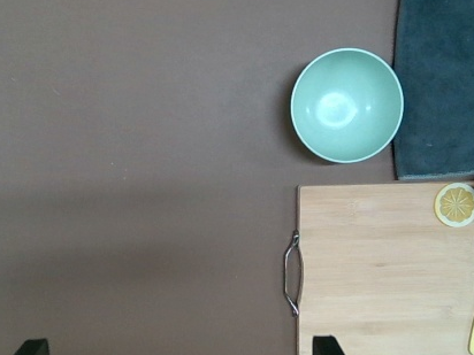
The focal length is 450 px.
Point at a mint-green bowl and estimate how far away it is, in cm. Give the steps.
Location: (345, 97)
Edge pixels: (347, 48), (347, 162)
Size in the image = 162 − 48 = 114 px
True size ≈ 13.6 cm
Depth = focal length × true size / size in the image = 450 × 13.6 / 114 = 53.7 cm
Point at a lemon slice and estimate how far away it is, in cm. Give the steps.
Location: (456, 202)
Edge pixels: (457, 183), (457, 226)
Size in the image = 226 − 183 = 43 px
True size ≈ 5.7 cm
Depth = focal length × true size / size in the image = 450 × 5.7 / 43 = 59.7 cm
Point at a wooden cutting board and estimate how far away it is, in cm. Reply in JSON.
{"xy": [391, 277], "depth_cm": 58.5}
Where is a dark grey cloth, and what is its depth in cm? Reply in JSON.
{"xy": [445, 24], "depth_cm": 55.7}
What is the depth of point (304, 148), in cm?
57.6
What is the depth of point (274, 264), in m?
0.591
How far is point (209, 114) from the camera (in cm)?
57.1
